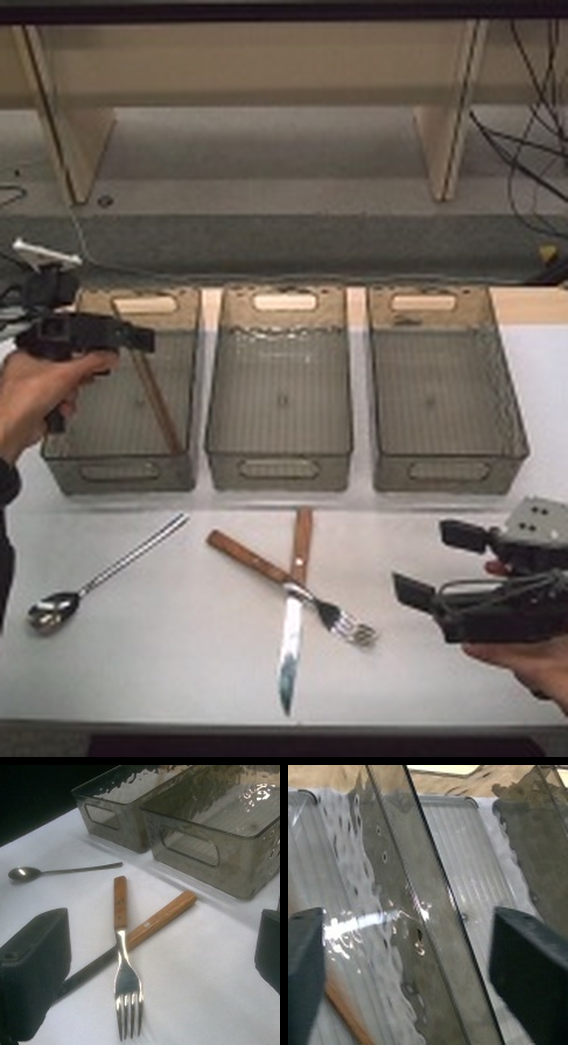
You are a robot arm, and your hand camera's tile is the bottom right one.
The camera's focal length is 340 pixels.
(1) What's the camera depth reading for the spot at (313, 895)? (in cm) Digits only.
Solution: 23.2
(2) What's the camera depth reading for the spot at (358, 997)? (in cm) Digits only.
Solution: 22.3
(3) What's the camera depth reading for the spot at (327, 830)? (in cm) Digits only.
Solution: 25.5
